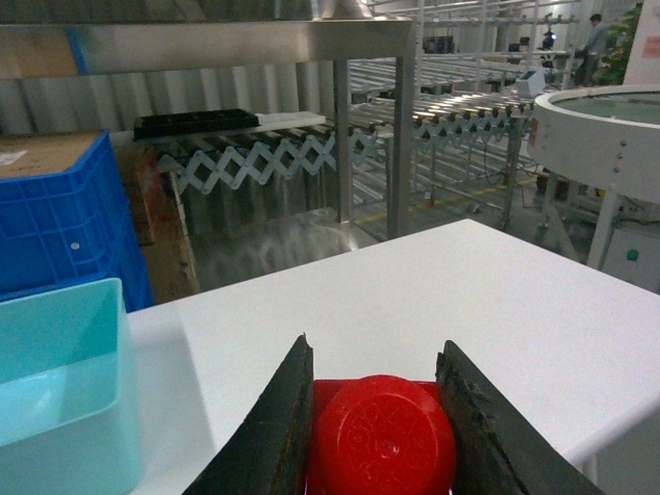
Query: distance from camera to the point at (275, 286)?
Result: 68.6 centimetres
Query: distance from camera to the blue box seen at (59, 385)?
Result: 48.1 centimetres
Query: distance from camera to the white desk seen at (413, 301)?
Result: 62.9 centimetres
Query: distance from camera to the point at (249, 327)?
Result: 58.5 centimetres
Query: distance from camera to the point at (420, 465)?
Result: 7.1 centimetres
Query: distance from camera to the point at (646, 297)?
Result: 60.5 centimetres
